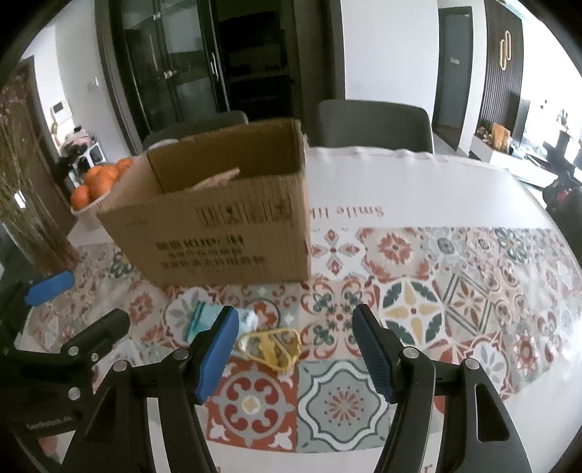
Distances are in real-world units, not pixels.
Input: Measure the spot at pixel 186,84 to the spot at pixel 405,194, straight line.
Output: I'd say 152.8 centimeters.
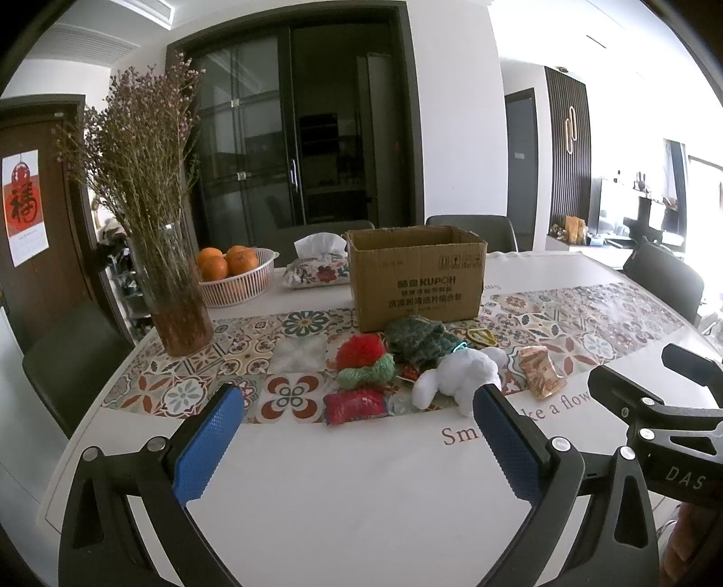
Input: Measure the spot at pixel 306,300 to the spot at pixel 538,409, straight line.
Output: I'd say 52.0 centimeters.
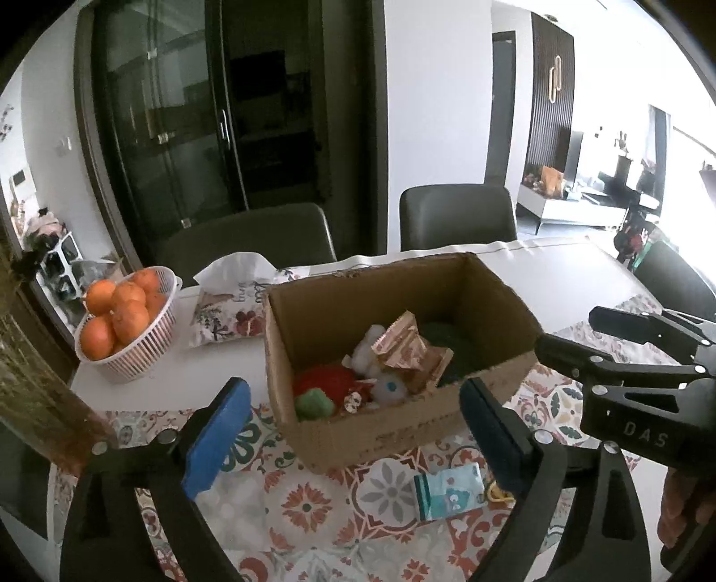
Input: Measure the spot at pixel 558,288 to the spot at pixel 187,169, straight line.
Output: I'd say 160.4 centimeters.
